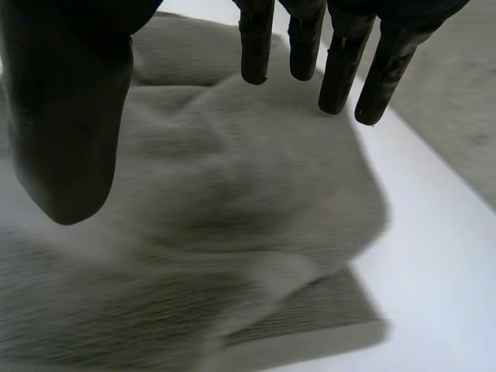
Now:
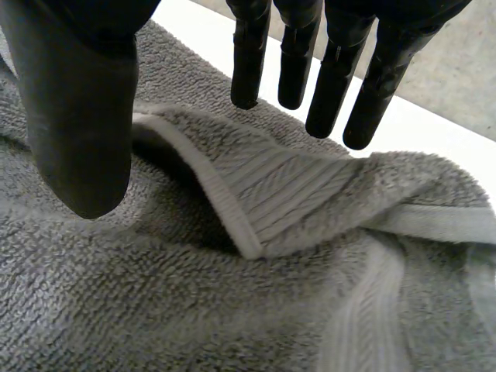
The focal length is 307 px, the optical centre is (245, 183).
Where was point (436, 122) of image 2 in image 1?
[479, 209]
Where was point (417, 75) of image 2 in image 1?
[479, 157]
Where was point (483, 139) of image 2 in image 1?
out of view
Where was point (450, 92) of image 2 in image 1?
out of view
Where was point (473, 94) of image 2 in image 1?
out of view
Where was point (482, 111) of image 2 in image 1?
out of view
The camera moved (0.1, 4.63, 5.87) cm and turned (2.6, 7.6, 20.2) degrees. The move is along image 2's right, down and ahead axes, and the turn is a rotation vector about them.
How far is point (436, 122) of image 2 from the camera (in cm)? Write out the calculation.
Same point in image 1: (479, 209)
Lens distortion: small
Corrected for the turn = (479, 209) rotated by (-2.6, -7.6, -20.2) degrees = (418, 151)
Shift in y = 151 - 122 = 29 px
Pixels from centre = 151 - 183 = -32 px
Depth = (focal length · move down - pixels from centre · move ahead) / shift = (307 · 4.63 - (-32) · 5.87) / 29 = (1421.41 - (-187.84)) / 29 = 1609.25 / 29 = 55.5 cm
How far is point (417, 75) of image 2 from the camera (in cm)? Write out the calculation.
Same point in image 1: (479, 157)
Lens distortion: small
Corrected for the turn = (479, 157) rotated by (-2.6, -7.6, -20.2) degrees = (401, 107)
Shift in y = 107 - 75 = 32 px
Pixels from centre = 107 - 183 = -76 px
Depth = (focal length · move down - pixels from centre · move ahead) / shift = (307 · 4.63 - (-76) · 5.87) / 32 = (1421.41 - (-446.12)) / 32 = 1867.53 / 32 = 58.4 cm
